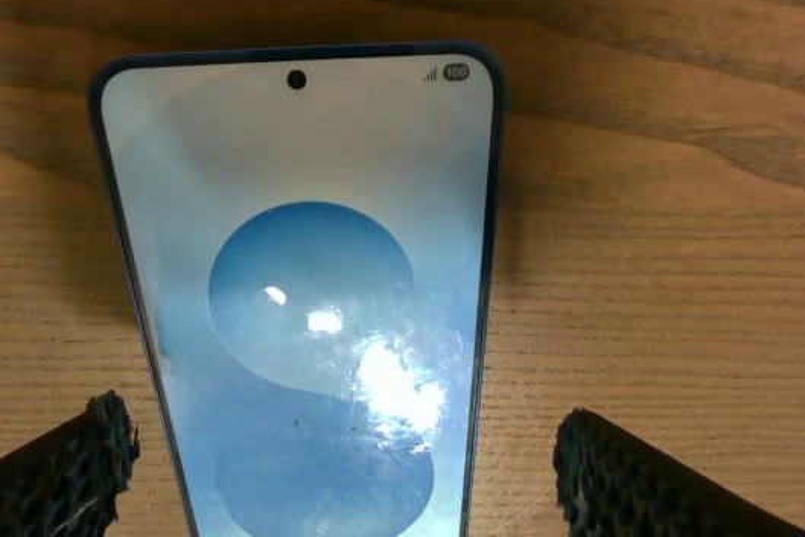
- Measured only along the gripper's pointing direction, how far away from the fingertips is the phone at (302, 158) (millimetres)? No need to be exact.
- Roughly 23 mm ahead of the tips.
- Work out how much the end effector should move sideways and vertically to point at the phone at (302, 158). Answer in millimetres. No need to be exact.
- Move 7 mm left and 49 mm up to align with the phone at (302, 158).
